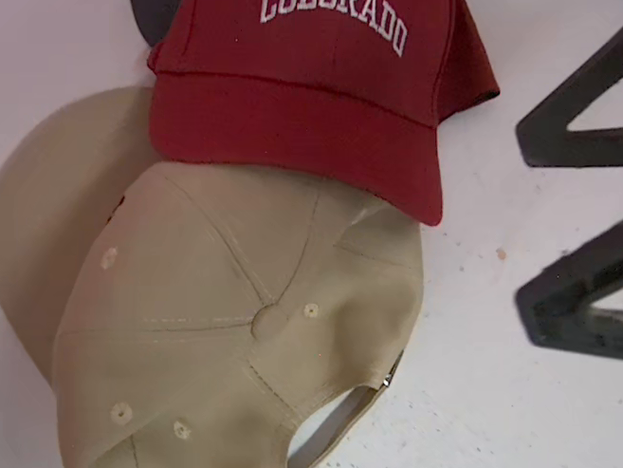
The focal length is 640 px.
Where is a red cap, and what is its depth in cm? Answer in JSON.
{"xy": [320, 56], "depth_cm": 32.2}
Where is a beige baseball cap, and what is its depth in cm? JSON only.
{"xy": [230, 312], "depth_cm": 25.8}
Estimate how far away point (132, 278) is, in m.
0.257
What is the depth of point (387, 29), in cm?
33.1
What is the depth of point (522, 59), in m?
0.432
